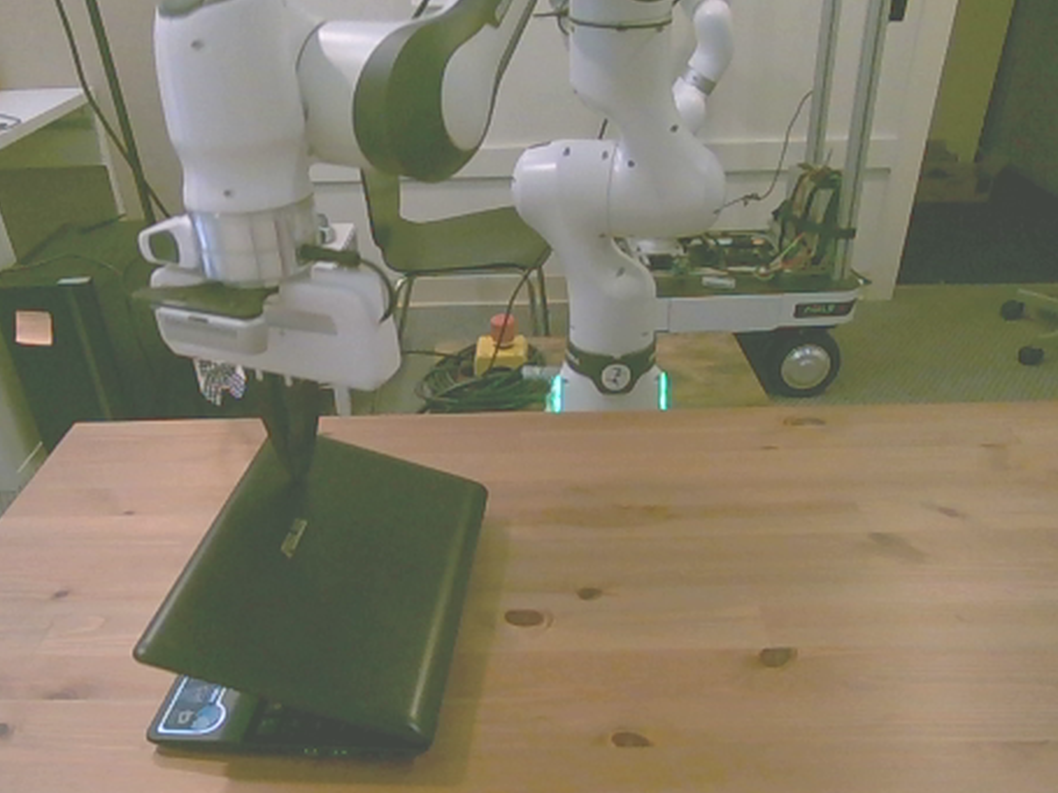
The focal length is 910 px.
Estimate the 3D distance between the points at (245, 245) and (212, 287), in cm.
7.0
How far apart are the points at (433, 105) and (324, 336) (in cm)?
16.8
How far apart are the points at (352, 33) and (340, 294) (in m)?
0.167
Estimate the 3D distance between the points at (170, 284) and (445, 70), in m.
0.257
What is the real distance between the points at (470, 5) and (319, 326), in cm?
23.2
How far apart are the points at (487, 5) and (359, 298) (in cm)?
21.1
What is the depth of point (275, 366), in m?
0.670
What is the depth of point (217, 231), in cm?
59.5
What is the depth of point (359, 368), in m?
0.633
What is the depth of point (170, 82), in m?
0.554
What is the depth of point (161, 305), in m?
0.688
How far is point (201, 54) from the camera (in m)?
0.538
